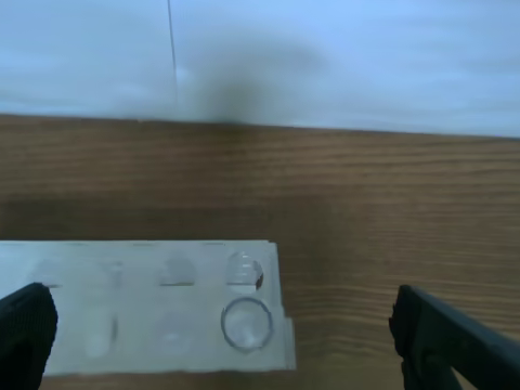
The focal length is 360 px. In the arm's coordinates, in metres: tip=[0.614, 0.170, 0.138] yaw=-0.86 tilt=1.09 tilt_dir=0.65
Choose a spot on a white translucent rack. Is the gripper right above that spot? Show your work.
White translucent rack: pixel (170, 303)
Going straight down, the gripper lands at: (219, 330)
Error right in the image ≈ -0.021 m
Error up in the image ≈ 0.010 m
Image right, in the arm's axes = (cos(yaw), sin(yaw)) = (cos(-0.86), sin(-0.86)) = (0.652, -0.758)
Image up, in the arm's axes = (-sin(yaw), cos(yaw)) = (0.758, 0.652)
Move = error right × image right + error up × image up = -0.021 × (0.652, -0.758) + 0.010 × (0.758, 0.652) = (-0.006, 0.022) m
New position = tip + move = (0.614, 0.170) + (-0.006, 0.022) = (0.608, 0.192) m
Length of the move = √((-0.006)² + 0.022²) = 0.023 m
Lined up (within 0.02 m)? 0.023 ≥ 0.02, so no
